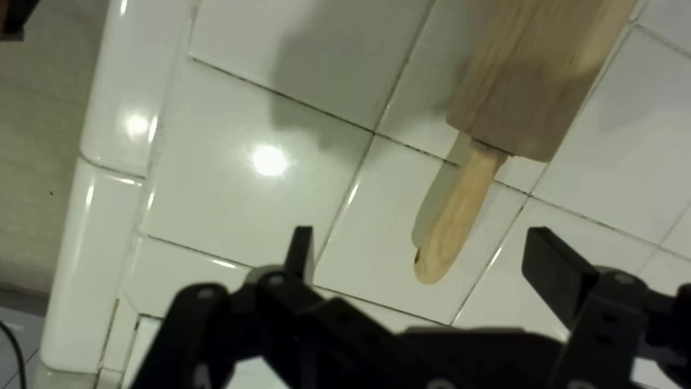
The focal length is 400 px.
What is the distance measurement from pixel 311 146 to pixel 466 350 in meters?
0.16

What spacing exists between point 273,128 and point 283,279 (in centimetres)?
12.9

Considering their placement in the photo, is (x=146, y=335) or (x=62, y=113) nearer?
(x=146, y=335)

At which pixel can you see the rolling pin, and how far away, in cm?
(540, 81), 17.4 cm

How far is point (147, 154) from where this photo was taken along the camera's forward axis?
226mm

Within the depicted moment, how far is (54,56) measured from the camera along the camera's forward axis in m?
0.97

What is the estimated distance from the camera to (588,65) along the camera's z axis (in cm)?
17.2

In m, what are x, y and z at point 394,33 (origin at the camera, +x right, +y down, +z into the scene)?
(0.026, -0.088, 0.214)

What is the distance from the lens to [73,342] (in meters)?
0.26

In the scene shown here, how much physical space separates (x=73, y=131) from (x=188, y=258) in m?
1.03

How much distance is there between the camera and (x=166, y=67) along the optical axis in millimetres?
210

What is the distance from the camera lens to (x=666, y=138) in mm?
250

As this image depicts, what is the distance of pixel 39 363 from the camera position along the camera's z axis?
0.27m

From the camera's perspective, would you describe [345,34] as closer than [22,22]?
Yes

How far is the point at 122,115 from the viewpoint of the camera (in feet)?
0.71

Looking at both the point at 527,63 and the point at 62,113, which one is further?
the point at 62,113

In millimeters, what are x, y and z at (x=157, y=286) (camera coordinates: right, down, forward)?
(-123, 58, 256)

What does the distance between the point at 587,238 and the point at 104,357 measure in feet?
1.12
